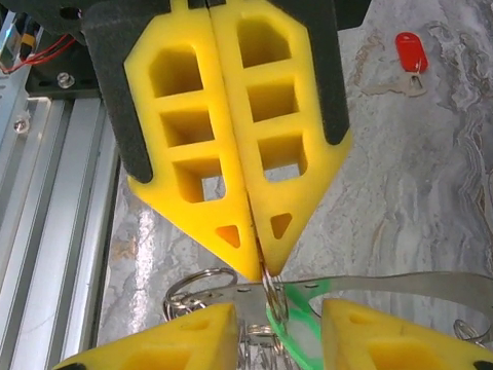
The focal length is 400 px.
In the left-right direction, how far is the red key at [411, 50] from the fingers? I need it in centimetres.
11.9cm to the right

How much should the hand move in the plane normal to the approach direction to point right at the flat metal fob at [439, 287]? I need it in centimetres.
10.3cm to the right; 10.4cm down

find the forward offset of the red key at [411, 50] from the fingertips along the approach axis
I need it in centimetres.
29.2cm

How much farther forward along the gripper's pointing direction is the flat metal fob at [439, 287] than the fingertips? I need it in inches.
5.0in

